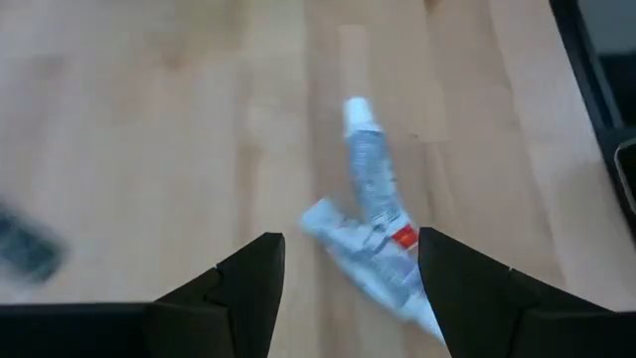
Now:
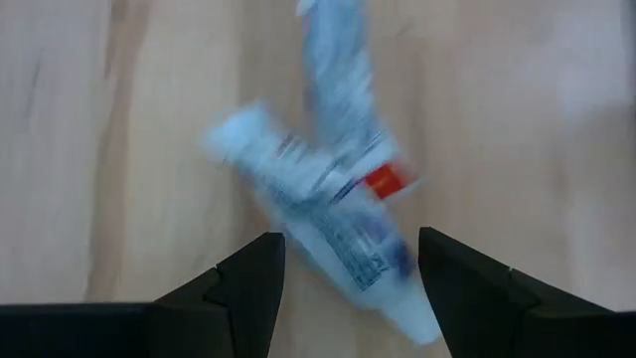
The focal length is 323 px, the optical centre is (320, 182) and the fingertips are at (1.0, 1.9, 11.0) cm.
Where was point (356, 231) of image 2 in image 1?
[392, 269]
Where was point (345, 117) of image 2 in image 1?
[378, 203]
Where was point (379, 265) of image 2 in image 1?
[406, 289]
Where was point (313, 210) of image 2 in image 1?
[365, 257]
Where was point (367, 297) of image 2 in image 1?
[402, 311]
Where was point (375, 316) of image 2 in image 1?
[413, 326]
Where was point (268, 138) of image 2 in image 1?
[334, 220]
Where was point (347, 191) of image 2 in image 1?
[383, 245]
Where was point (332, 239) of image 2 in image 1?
[378, 276]
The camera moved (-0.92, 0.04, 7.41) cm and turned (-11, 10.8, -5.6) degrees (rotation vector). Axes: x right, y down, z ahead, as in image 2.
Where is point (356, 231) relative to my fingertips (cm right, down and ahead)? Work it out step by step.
In image 1: (392, 269)
Lens distortion: small
Corrected for the turn = (392, 269) rotated by (11, -10.8, 5.6) degrees = (323, 207)
Parallax in x = 323 − 356 = -33 px
Pixels from centre = 323 − 320 = 3 px
Depth = (focal length × move right − pixels from centre × move ahead) ÷ parallax = (323 × (-0.92) − 3 × 7.41) ÷ (-33) = (-297.16 − 22.23) ÷ (-33) = -319.39 ÷ (-33) = 9.7 cm
Right of the camera = (x − centre x) × depth ÷ focal length = (356 − 320) × 9.7 ÷ 323 = 1.1 cm
Down from the camera = (y − centre y) × depth ÷ focal length = (231 − 182) × 9.7 ÷ 323 = 1.5 cm
Offset = (right, down, depth) − fingertips = (1.1, 1.5, 9.7) − (1.0, 1.9, 11.0) = (0.1, -0.4, -1.3) cm
Between the fingers? yes
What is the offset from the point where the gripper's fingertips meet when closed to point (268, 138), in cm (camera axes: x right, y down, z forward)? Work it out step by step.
In image 1: (334, 220)
Lens distortion: small
Corrected for the turn = (334, 220) rotated by (11, -10.8, 5.6) degrees = (272, 156)
Parallax in y = 156 − 138 = 18 px
Pixels from centre = 156 − 182 = -26 px
Depth = (focal length × move down − pixels from centre × move ahead) ÷ parallax = (323 × 0.04 − (-26) × 7.41) ÷ 18 = (12.92 − (-192.66)) ÷ 18 = 205.58 ÷ 18 = 11.4 cm
Right of the camera = (x − centre x) × depth ÷ focal length = (268 − 320) × 11.4 ÷ 323 = -1.8 cm
Down from the camera = (y − centre y) × depth ÷ focal length = (138 − 182) × 11.4 ÷ 323 = -1.6 cm
Offset = (right, down, depth) − fingertips = (-1.8, -1.6, 11.4) − (1.0, 1.9, 11.0) = (-2.8, -3.5, 0.4) cm
Between the fingers? no
